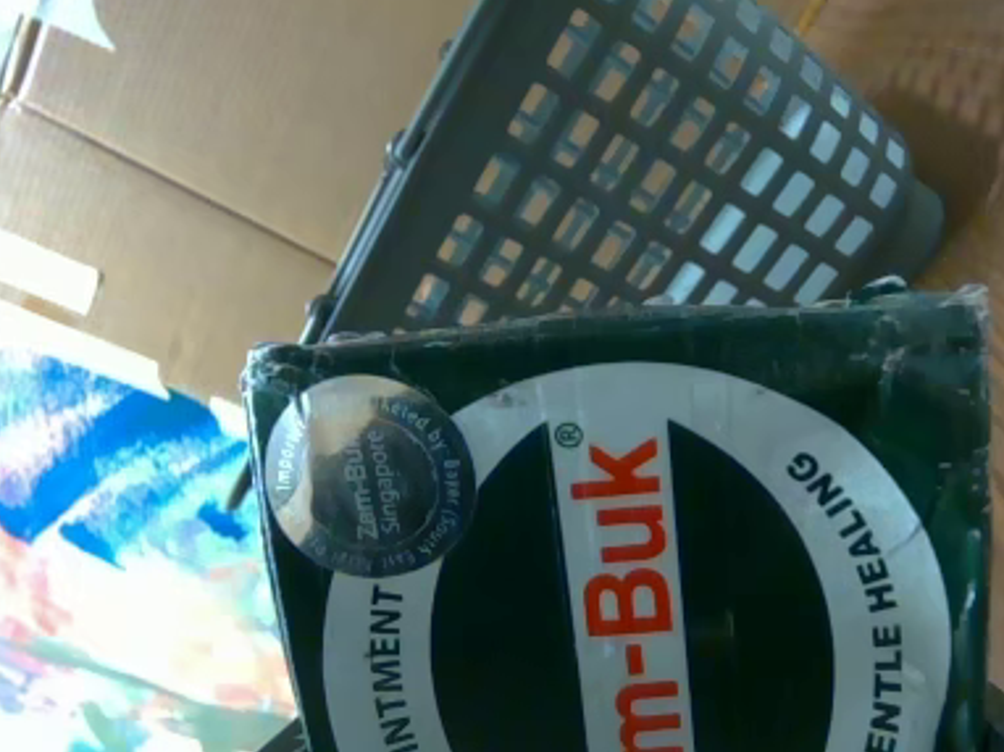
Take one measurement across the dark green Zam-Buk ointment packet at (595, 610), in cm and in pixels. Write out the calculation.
True span ≈ 5.7 cm
Edge pixels: (284, 621), (985, 598)
Span in pixels = √((985 − 284)² + (621 − 598)²) = 701 px
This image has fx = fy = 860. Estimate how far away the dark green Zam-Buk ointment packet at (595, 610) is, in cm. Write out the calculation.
Distance = focal length × true span ÷ span in pixels = 860 × 5.7 ÷ 701 = 7.0 cm
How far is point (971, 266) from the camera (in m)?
0.45
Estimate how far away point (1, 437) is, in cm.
96.9
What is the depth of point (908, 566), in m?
0.07
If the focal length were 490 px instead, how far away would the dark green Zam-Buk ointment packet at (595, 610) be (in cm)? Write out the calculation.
Distance = focal length × true span ÷ span in pixels = 490 × 5.7 ÷ 701 = 4.0 cm
